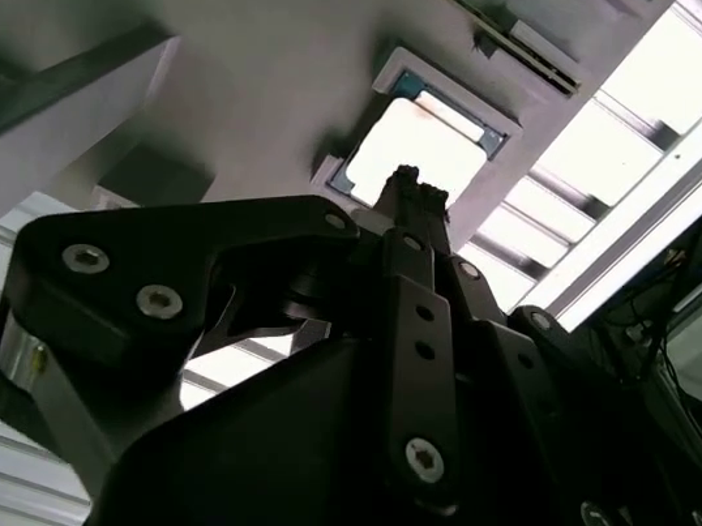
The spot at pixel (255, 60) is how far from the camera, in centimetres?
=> 19 cm
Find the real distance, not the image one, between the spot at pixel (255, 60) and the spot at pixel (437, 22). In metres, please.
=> 0.07 m
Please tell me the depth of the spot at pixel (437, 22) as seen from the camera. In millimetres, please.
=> 179 mm
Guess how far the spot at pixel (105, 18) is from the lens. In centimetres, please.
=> 18 cm
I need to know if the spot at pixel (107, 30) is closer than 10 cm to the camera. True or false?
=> false
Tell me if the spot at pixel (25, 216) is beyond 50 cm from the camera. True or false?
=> false
